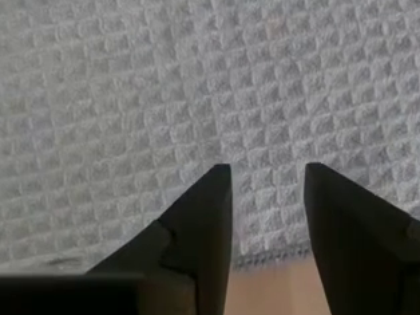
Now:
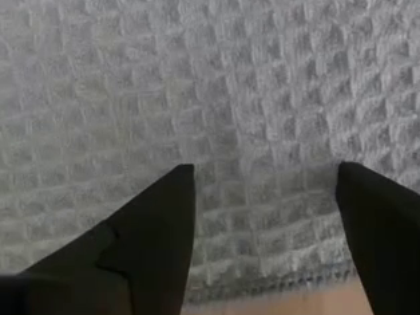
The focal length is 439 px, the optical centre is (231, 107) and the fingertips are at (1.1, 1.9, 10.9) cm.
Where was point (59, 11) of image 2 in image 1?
[84, 50]
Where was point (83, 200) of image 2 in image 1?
[99, 195]
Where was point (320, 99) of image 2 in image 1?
[283, 116]
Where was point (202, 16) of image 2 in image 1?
[193, 54]
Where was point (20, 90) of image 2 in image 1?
[51, 110]
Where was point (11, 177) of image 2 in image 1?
[42, 178]
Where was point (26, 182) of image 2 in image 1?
[54, 182]
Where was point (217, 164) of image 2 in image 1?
[205, 165]
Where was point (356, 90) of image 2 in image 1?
[310, 109]
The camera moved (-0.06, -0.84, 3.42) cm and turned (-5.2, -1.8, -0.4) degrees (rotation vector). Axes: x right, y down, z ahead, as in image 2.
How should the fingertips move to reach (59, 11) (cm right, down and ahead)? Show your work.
Same point in image 1: (84, 50)
Lens distortion: small
Corrected for the turn = (84, 50) rotated by (5.2, 1.8, 0.4) degrees = (98, 9)
Parallax in x = 98 − 59 = 39 px
Pixels from centre = 98 − 231 = -133 px
Depth = (focal length × move right − pixels from centre × move ahead) ÷ parallax = (439 × (-0.06) − (-133) × 3.42) ÷ 39 = (-26.34 − (-454.86)) ÷ 39 = 428.52 ÷ 39 = 11.0 cm
Right of the camera = (x − centre x) × depth ÷ focal length = (59 − 231) × 11.0 ÷ 439 = -4.3 cm
Down from the camera = (y − centre y) × depth ÷ focal length = (11 − 107) × 11.0 ÷ 439 = -2.4 cm
From the fingertips = (right, down, depth) − fingertips = (-4.3, -2.4, 11.0) − (1.1, 1.9, 10.9) = (-5.4, -4.3, 0.1) cm
Between the fingers? no
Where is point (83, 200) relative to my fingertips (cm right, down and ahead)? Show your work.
Same point in image 1: (99, 195)
Lens distortion: small
Corrected for the turn = (99, 195) rotated by (5.2, 1.8, 0.4) degrees = (115, 153)
Parallax in y = 153 − 200 = -47 px
Pixels from centre = 153 − 107 = 46 px
Depth = (focal length × move down − pixels from centre × move ahead) ÷ parallax = (439 × (-0.84) − 46 × 3.42) ÷ (-47) = (-368.76 − 157.32) ÷ (-47) = -526.08 ÷ (-47) = 11.2 cm
Right of the camera = (x − centre x) × depth ÷ focal length = (83 − 231) × 11.2 ÷ 439 = -3.8 cm
Down from the camera = (y − centre y) × depth ÷ focal length = (200 − 107) × 11.2 ÷ 439 = 2.4 cm
From the fingertips = (right, down, depth) − fingertips = (-3.8, 2.4, 11.2) − (1.1, 1.9, 10.9) = (-4.9, 0.5, 0.3) cm
Between the fingers? maybe
